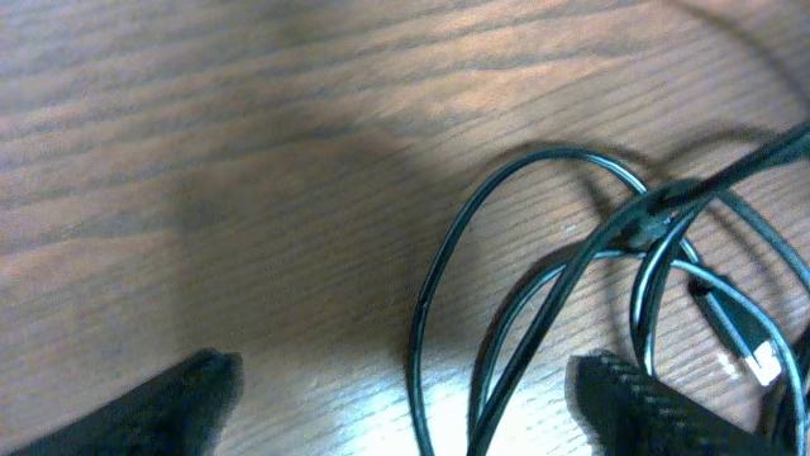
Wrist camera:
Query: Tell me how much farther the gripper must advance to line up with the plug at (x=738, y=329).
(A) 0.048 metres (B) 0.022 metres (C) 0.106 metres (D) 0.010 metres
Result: (A) 0.048 metres
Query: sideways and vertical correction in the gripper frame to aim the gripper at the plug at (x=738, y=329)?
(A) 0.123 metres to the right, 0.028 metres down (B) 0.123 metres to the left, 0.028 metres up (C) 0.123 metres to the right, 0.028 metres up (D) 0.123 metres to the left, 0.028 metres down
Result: (A) 0.123 metres to the right, 0.028 metres down
